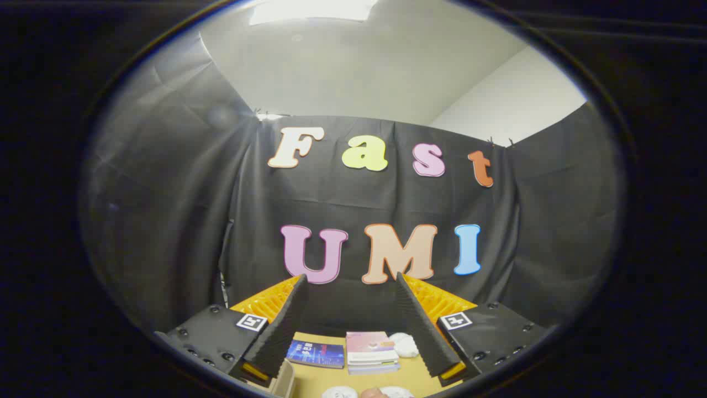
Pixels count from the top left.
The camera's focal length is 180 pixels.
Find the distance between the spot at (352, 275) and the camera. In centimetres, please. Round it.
79 cm
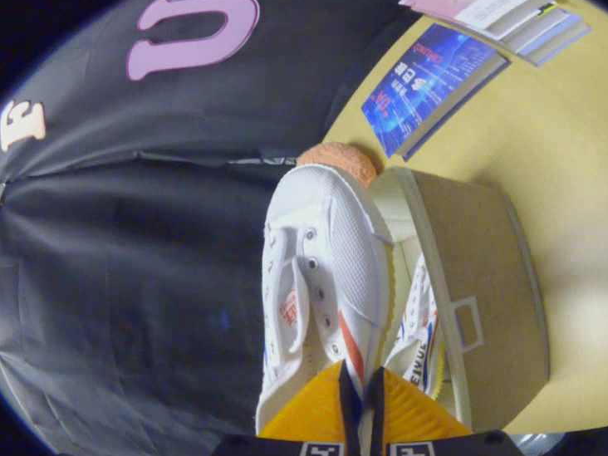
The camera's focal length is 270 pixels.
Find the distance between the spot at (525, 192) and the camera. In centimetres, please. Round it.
24 cm
